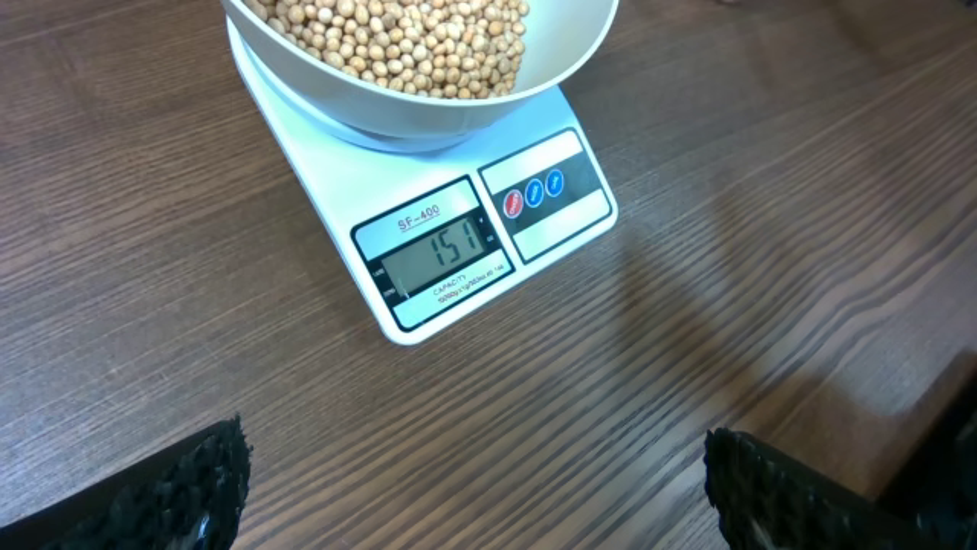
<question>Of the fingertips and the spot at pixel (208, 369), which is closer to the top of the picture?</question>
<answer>The spot at pixel (208, 369).</answer>
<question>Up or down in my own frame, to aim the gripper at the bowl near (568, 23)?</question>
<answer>Up.</answer>
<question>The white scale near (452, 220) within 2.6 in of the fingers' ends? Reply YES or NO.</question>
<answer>NO.</answer>
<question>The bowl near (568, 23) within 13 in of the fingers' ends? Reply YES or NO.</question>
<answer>YES.</answer>
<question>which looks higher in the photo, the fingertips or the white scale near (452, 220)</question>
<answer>The white scale near (452, 220).</answer>
